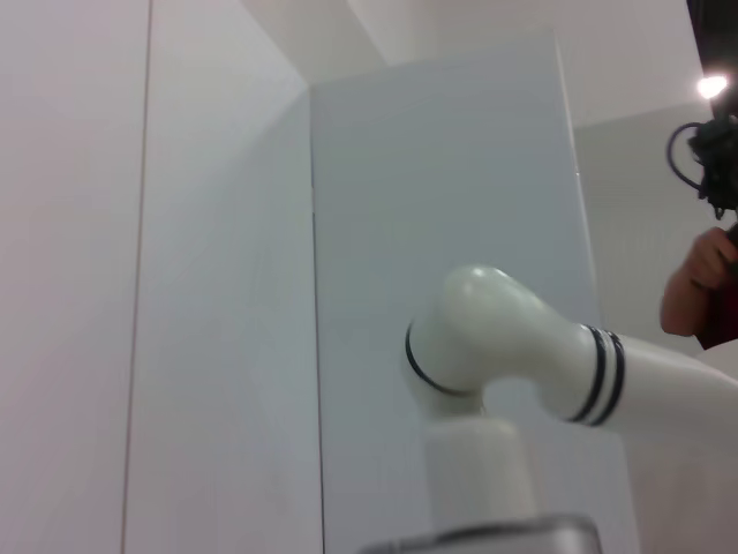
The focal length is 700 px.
Is the point at (577, 466) less than 2 m from the camera? yes
Between the point at (385, 292) and the point at (69, 104), how far is it? about 0.517 m
Between the point at (326, 347) and the point at (147, 146), what's the distance? about 0.410 m
Can you measure the point at (403, 100) to the point at (589, 442)? about 0.576 m
Work out how far the point at (69, 104) is from the camera's viewpoint. about 0.616 m
Estimate how far from the lens the point at (326, 347) is. about 1.007 m
Camera distance of the point at (385, 292)? about 1.010 m
Quick one: how much further out is the point at (403, 100) than the point at (589, 442)? about 0.227 m
